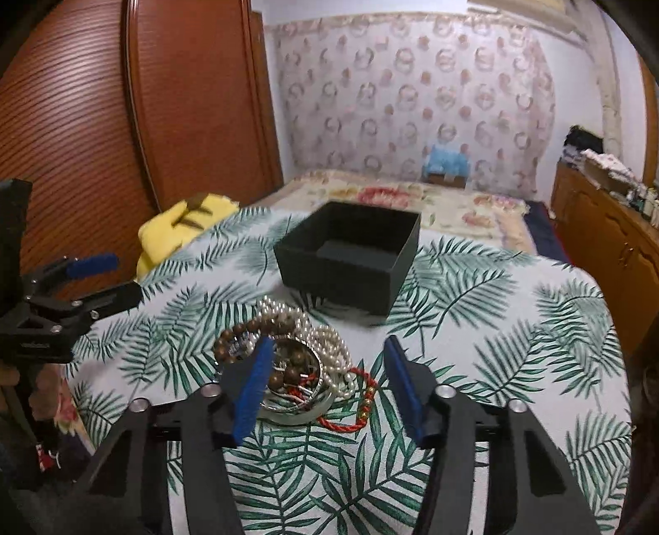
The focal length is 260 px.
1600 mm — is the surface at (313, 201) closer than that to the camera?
Yes.
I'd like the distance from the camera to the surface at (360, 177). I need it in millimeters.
I'd estimate 1448 mm.
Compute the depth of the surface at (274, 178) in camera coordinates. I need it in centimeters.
Maybe 145.2 cm.
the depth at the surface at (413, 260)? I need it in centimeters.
Around 31.4 cm.
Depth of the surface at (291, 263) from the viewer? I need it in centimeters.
It's about 26.7 cm away.
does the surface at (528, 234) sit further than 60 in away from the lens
No.
